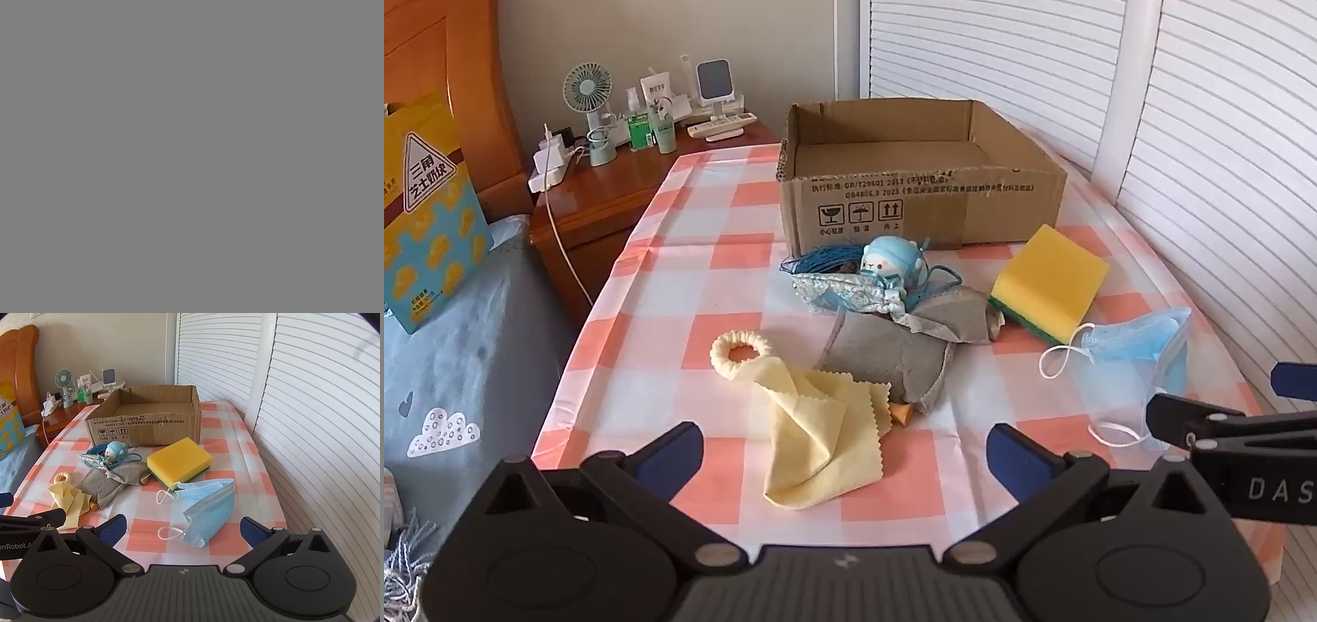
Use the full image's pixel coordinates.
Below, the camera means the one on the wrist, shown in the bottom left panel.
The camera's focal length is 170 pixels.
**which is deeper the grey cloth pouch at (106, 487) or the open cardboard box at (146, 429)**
The open cardboard box, it's more distant.

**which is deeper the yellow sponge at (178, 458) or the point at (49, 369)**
The point at (49, 369), it's more distant.

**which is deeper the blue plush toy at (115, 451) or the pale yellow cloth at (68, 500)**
The blue plush toy, it's more distant.

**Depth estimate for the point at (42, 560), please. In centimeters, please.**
Its depth is about 4.8 cm.

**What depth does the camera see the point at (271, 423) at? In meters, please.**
About 0.416 m.

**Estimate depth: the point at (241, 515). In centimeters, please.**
About 26.1 cm from the camera.

